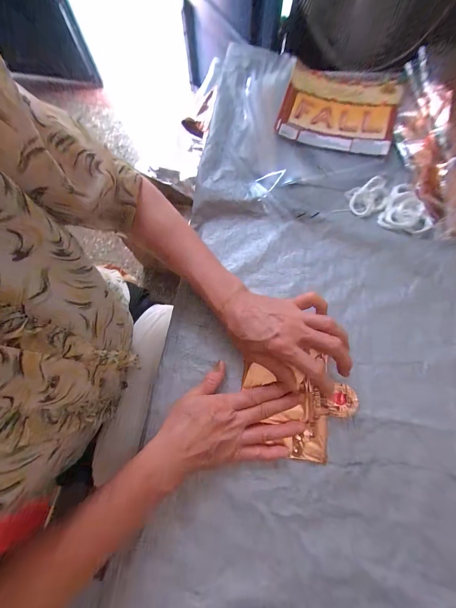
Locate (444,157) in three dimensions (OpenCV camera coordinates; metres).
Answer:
(0.333, -0.225, 0.364)

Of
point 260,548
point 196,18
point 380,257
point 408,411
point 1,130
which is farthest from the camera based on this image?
point 196,18

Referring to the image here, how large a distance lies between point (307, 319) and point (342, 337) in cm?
4.2

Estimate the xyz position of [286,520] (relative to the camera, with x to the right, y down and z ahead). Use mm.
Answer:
(68, 254, 278)

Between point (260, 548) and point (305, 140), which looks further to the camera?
point (305, 140)

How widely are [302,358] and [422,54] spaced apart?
57.7 cm

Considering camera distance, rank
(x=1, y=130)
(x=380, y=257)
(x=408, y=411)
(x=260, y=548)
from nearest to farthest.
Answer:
(x=1, y=130) → (x=260, y=548) → (x=408, y=411) → (x=380, y=257)

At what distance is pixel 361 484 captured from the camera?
0.28m

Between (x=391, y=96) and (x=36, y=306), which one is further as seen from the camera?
(x=391, y=96)

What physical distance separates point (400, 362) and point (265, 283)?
214mm

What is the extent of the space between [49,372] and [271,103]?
0.59m

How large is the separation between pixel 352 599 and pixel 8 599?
1.101ft

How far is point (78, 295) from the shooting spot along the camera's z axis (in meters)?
0.23

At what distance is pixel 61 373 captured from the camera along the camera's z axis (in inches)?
8.76

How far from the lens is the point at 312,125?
0.45m

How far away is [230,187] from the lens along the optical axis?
1.303 ft

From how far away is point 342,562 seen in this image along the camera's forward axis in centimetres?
26.4

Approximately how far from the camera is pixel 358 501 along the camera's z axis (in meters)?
0.28

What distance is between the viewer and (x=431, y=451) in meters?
0.29

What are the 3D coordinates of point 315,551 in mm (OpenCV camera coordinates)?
(99, 279, 268)

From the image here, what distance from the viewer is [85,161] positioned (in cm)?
24.1

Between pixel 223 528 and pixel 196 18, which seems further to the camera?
pixel 196 18

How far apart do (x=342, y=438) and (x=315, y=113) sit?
554mm
